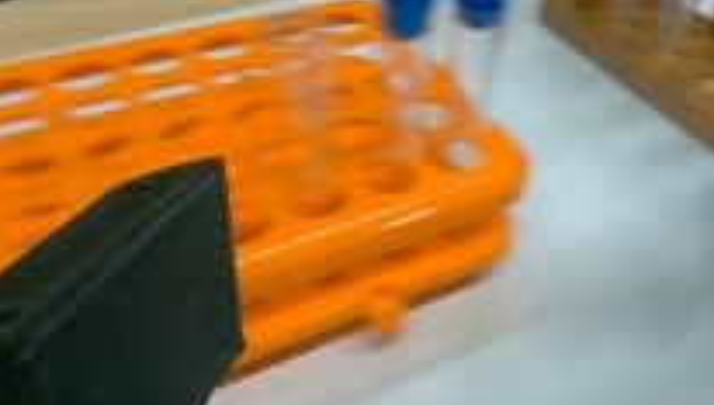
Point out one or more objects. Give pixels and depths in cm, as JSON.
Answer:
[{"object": "desk", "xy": [639, 389], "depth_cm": 22.0}]

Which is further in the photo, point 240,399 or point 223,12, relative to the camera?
point 223,12

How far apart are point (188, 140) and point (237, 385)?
0.07 m

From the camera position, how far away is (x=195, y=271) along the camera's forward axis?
0.09 meters

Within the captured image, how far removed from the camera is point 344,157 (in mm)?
231

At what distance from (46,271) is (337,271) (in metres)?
0.16

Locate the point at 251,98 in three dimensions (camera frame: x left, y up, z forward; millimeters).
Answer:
(33, 34, 256)

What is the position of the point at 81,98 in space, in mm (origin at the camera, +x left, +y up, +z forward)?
(85, 33, 258)

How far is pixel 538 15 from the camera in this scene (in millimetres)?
382

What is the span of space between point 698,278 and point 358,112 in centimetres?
13.2

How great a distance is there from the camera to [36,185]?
228 mm

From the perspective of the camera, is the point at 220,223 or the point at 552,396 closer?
the point at 220,223

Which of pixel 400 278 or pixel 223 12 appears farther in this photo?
pixel 223 12

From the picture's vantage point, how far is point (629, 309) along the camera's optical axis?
0.798 feet

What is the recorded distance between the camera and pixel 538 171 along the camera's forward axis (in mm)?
297

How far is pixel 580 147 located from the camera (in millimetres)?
307

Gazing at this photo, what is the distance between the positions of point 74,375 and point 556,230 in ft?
0.74

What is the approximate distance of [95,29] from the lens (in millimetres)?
421
